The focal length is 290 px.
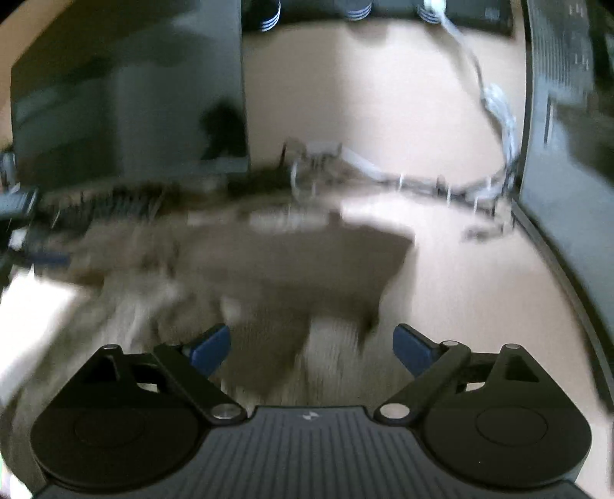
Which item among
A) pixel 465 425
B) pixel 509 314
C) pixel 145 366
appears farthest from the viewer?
pixel 509 314

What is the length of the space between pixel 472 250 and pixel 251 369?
10.29 inches

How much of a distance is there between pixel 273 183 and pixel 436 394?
407 millimetres

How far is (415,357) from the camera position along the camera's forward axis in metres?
0.096

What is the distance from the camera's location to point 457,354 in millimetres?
77

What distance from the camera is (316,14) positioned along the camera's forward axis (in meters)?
0.317

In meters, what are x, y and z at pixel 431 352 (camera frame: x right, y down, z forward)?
(0.040, 0.031, 0.086)

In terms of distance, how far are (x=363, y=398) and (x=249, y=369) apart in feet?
0.267

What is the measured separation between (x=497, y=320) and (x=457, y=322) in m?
0.041

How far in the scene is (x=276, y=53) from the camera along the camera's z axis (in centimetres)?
35.0

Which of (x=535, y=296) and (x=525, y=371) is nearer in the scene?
(x=525, y=371)

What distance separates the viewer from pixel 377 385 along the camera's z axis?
0.174 meters

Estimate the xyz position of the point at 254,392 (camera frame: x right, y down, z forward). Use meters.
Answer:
(-0.038, 0.088, 0.174)

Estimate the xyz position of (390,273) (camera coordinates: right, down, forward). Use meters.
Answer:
(0.074, 0.013, 0.264)

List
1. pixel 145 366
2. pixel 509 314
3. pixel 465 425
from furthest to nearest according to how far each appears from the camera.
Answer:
pixel 509 314
pixel 145 366
pixel 465 425

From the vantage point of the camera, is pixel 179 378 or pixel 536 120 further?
pixel 536 120

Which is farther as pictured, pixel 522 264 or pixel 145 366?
pixel 522 264

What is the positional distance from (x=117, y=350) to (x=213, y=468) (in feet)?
0.191

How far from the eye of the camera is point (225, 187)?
43.3cm

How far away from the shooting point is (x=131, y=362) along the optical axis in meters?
0.071

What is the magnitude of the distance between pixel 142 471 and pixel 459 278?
28.8cm

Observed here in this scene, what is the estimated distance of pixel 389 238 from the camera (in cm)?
30.9

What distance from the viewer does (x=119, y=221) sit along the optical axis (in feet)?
1.174
